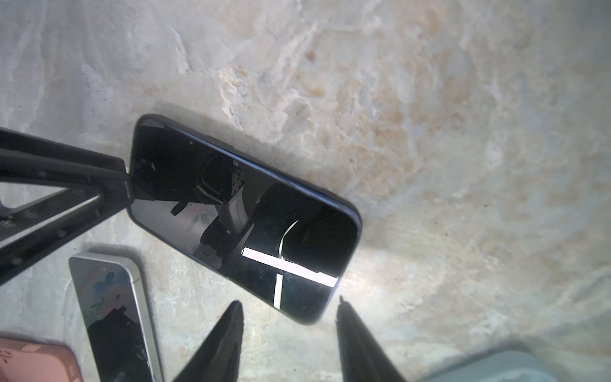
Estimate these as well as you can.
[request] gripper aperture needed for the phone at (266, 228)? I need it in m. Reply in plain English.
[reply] The real width of the phone at (266, 228) is roughly 0.077 metres.
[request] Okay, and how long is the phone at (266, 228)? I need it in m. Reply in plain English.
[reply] The physical length of the phone at (266, 228) comes to roughly 0.150 metres.
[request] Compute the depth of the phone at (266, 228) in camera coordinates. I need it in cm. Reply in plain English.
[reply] The phone at (266, 228) is at a depth of 12.9 centimetres.
